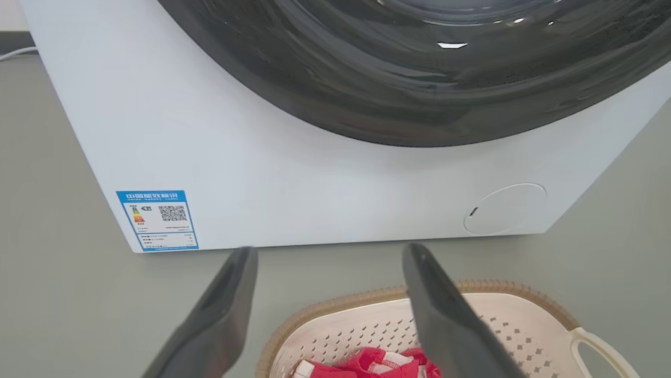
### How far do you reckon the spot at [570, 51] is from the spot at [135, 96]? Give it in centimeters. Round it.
36 centimeters

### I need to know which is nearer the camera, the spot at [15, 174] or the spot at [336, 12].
The spot at [336, 12]

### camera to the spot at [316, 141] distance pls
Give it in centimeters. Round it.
36 centimeters

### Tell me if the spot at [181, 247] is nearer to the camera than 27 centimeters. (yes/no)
No

